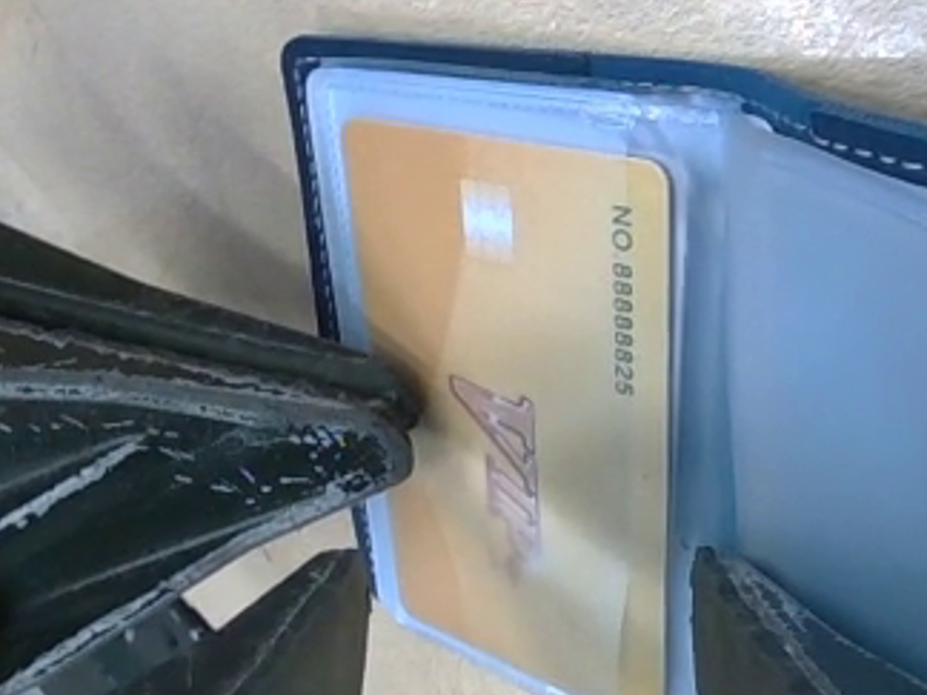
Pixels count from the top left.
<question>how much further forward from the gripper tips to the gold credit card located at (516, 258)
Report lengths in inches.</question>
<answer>1.1 in</answer>
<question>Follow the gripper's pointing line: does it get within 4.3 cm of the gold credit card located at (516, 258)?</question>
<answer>yes</answer>
